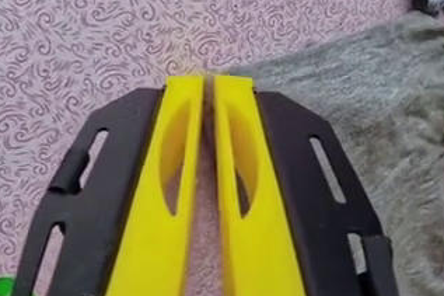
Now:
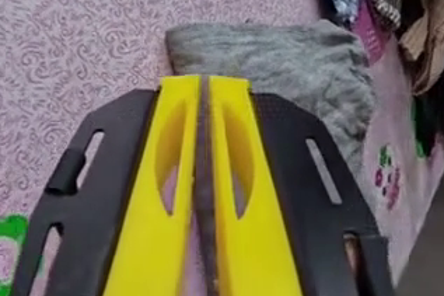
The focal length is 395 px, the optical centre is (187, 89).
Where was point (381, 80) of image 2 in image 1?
out of view
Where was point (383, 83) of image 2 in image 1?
out of view
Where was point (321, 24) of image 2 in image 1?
[411, 18]
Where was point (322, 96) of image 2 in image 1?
[406, 110]
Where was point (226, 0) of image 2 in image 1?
[274, 7]
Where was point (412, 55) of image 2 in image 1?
out of view
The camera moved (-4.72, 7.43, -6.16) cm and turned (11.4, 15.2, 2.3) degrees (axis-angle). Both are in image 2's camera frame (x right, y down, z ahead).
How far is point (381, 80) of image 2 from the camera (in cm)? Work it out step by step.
Same point in image 1: out of view, so can't triangulate
Depth ≈ 62.0 cm
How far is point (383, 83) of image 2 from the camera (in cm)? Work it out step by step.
Same point in image 1: out of view, so can't triangulate
Depth ≈ 62.5 cm
